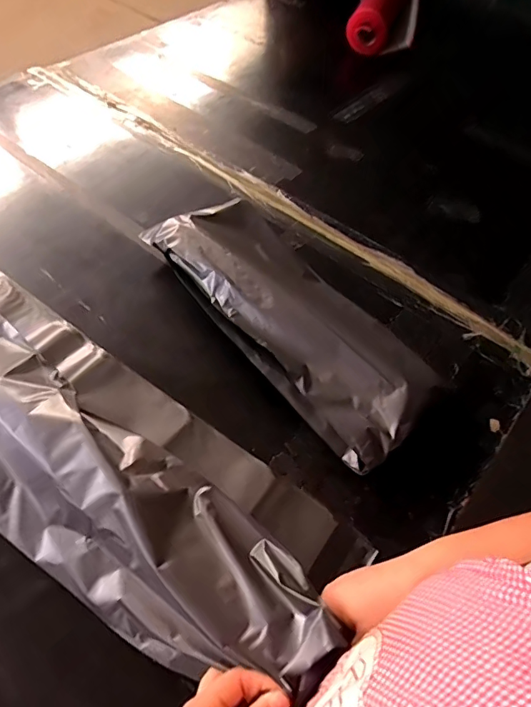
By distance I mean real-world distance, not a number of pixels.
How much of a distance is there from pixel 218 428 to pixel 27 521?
227 millimetres

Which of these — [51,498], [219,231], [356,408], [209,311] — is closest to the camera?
[51,498]

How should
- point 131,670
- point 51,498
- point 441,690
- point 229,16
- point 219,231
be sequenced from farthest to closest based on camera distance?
point 229,16
point 219,231
point 51,498
point 131,670
point 441,690

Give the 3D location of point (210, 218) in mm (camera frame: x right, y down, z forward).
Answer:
(-83, -205, 738)

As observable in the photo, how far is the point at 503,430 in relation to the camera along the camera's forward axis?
0.616m

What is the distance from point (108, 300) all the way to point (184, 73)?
681mm

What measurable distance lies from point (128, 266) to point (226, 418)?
0.302m

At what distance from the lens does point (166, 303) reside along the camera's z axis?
71.5cm

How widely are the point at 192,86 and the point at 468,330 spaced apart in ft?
2.671

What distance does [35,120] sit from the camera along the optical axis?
3.119 feet

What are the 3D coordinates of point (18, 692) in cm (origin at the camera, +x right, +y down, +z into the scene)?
(-22.5, 30.9, 44.2)

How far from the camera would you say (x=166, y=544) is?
1.495 feet

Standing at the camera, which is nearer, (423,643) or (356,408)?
(423,643)

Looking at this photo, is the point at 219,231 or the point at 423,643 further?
the point at 219,231

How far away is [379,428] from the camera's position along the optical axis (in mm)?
555

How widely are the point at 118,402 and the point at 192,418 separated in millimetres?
94

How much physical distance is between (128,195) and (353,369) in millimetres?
492

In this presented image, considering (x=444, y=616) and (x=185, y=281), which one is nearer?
(x=444, y=616)

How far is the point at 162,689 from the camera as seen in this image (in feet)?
1.437

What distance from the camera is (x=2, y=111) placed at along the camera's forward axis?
3.172 feet

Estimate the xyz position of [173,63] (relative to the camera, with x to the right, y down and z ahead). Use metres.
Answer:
(-0.211, -0.668, 1.121)

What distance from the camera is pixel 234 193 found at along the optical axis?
847mm

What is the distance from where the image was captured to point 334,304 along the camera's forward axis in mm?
673
